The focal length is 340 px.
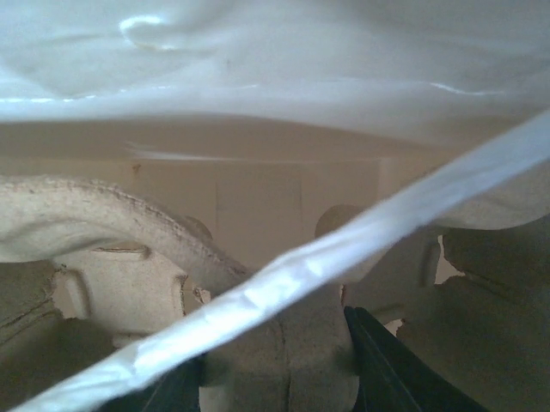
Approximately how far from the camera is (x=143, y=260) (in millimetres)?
113

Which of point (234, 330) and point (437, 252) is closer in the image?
point (234, 330)

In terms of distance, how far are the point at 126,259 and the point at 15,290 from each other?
39mm

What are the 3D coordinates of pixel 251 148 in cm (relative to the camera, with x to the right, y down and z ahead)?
(-0.7, -2.0, 11.4)

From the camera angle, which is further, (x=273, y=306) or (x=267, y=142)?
(x=267, y=142)

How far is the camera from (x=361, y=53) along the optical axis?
10.3cm

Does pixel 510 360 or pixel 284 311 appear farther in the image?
pixel 510 360

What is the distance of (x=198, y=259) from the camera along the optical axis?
0.07m

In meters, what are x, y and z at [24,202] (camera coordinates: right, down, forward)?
(-0.054, -0.001, 0.073)

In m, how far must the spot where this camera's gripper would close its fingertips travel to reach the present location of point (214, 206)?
0.05

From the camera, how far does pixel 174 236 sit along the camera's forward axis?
0.07 metres

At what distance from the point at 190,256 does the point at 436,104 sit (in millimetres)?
91

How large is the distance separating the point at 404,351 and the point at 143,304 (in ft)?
0.29

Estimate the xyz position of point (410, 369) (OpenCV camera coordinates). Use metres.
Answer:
(0.025, 0.030, 0.061)

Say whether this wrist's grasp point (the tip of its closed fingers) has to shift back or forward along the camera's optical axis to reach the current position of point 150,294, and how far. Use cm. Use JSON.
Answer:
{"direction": "forward", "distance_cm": 2.1}

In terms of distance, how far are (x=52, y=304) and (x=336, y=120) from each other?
11.9 centimetres

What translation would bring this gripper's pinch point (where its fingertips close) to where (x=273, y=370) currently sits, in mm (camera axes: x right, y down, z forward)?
(-2, 2, -24)

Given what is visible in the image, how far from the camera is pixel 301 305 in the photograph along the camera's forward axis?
0.08 m

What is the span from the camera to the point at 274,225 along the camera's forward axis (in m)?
0.12

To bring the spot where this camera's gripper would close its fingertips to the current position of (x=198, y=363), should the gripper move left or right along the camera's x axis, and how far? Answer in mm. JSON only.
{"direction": "left", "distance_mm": 20}

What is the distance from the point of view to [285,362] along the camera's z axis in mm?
72

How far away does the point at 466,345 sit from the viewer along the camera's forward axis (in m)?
0.13

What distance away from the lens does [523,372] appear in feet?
0.40

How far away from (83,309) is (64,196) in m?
0.06
